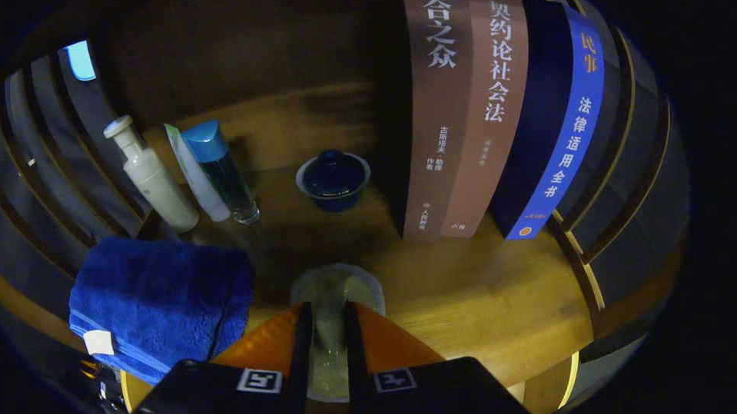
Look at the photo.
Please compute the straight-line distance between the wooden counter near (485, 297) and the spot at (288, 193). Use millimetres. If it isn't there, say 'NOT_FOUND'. 254
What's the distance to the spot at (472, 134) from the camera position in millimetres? 145
